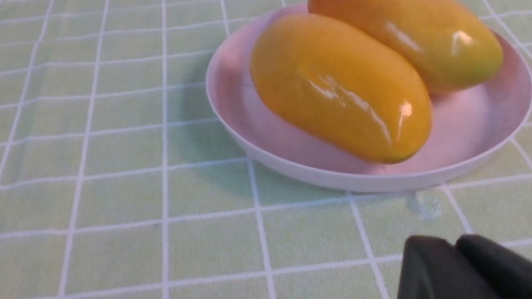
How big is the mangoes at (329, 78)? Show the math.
Real size ≈ 10.9 cm
Opposite edges: (256, 42), (430, 129)
Apparent size = √((430 − 256)² + (129 − 42)²) = 195 px
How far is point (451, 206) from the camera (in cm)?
28.3
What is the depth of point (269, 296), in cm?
25.4
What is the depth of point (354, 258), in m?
0.265
